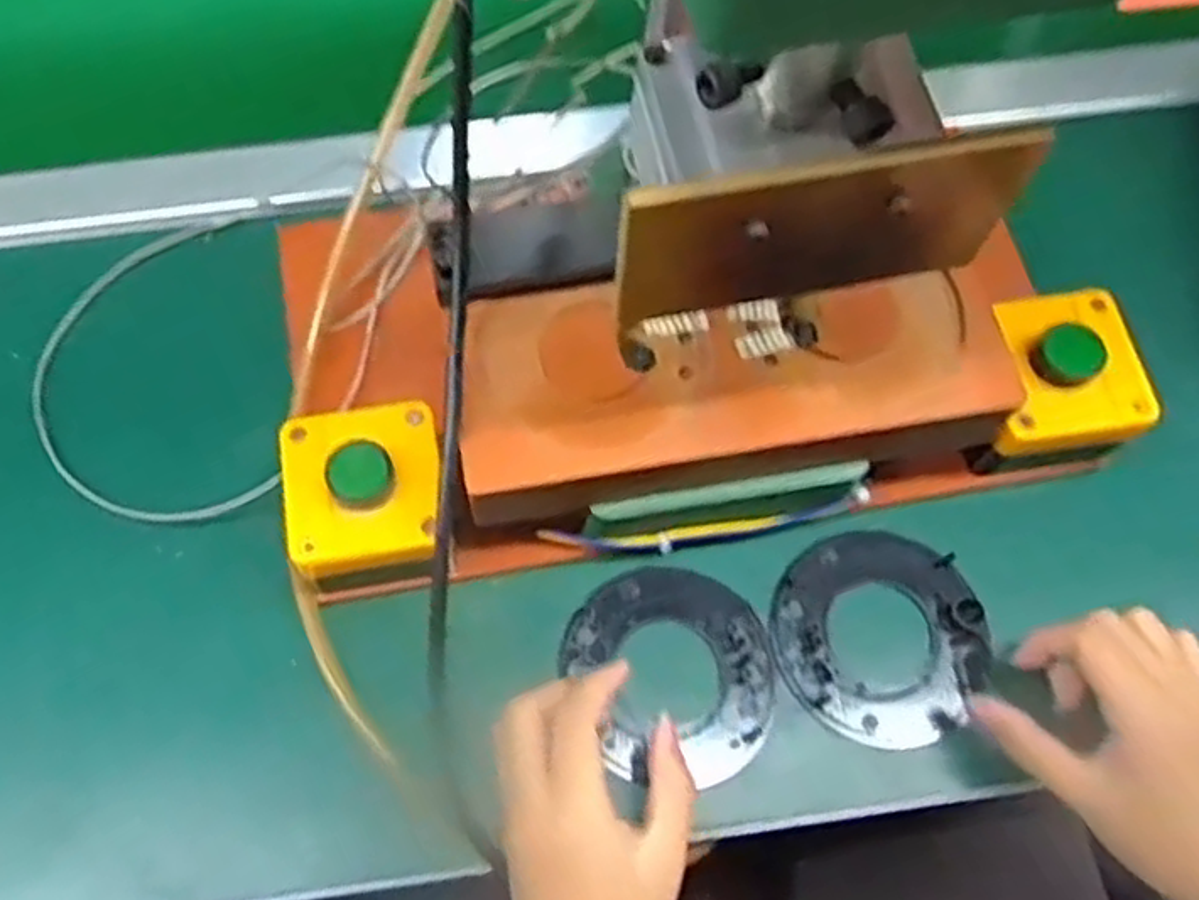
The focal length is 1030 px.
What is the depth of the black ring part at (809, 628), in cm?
47.2
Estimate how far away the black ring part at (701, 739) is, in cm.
46.7
